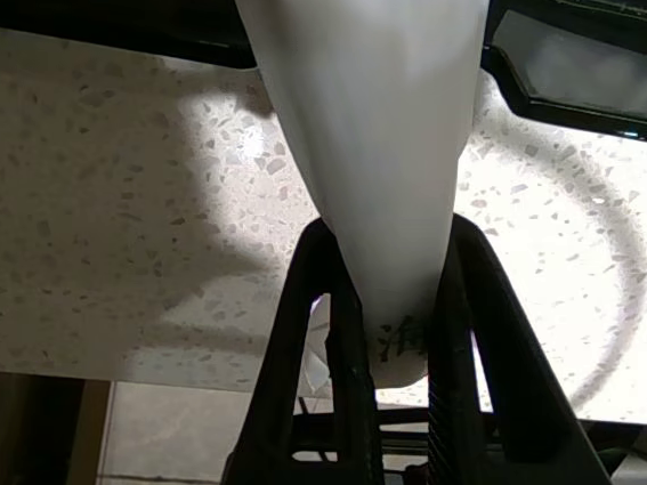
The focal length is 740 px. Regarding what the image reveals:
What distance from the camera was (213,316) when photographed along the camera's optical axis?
230 millimetres

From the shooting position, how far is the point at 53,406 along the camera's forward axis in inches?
47.81

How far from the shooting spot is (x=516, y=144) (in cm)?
19.4

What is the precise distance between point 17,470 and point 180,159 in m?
1.034

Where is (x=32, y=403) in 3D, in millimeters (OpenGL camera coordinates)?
(-437, -242, -1110)

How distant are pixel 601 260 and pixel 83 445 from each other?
3.549 feet

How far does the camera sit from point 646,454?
16.14 inches

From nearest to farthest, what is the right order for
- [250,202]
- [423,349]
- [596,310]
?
[423,349], [250,202], [596,310]

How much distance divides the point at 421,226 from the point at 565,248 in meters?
0.131

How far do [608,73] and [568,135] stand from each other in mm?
57

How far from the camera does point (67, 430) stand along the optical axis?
119.2cm

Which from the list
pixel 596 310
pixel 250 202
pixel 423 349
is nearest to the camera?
pixel 423 349

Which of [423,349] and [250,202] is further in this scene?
[250,202]

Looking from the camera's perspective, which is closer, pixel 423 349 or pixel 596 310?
pixel 423 349

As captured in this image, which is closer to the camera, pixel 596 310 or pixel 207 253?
pixel 207 253

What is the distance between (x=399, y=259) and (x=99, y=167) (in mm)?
107

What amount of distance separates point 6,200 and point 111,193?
27 millimetres

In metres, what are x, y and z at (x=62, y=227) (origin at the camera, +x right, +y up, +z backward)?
(-0.070, 0.004, -0.201)

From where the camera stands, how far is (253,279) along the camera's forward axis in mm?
220

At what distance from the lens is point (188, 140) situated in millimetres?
186

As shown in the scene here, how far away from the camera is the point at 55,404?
1.216 metres

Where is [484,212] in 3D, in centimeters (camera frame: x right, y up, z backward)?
(4.5, 0.8, -21.0)

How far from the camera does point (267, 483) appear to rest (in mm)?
83
